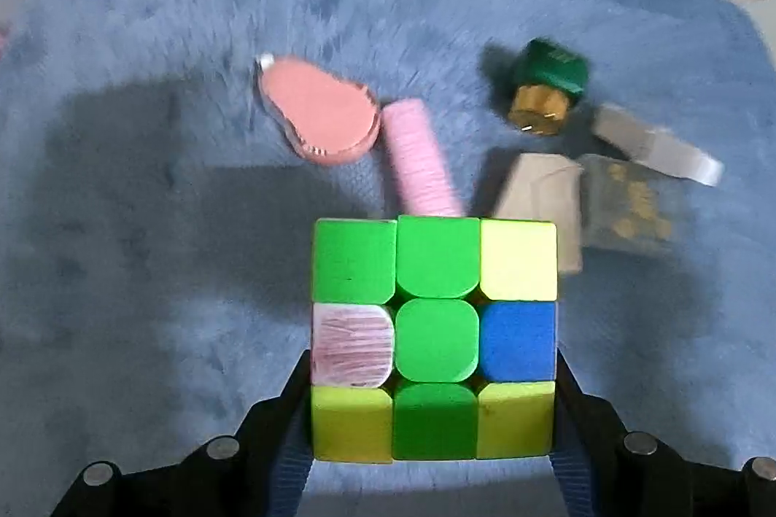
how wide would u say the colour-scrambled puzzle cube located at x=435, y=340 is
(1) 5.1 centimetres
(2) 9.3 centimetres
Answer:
1
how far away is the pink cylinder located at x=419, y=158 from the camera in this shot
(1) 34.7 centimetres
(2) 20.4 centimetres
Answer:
2
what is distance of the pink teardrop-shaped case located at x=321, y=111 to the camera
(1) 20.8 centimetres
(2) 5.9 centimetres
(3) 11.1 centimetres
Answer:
1
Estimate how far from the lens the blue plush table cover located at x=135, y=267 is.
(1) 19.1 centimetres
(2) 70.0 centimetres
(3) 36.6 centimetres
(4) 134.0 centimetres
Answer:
1
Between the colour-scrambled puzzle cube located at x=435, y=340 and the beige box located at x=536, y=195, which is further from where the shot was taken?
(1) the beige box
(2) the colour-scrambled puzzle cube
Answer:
1
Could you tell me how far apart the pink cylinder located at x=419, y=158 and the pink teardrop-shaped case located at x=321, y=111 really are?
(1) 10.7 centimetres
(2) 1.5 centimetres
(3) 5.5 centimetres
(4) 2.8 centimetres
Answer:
3
